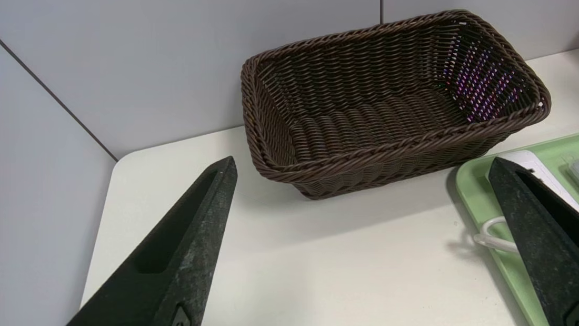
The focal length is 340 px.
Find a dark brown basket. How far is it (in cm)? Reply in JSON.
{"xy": [381, 102], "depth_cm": 47.3}
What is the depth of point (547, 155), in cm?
39.6
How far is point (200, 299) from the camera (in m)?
0.085
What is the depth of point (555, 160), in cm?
39.0
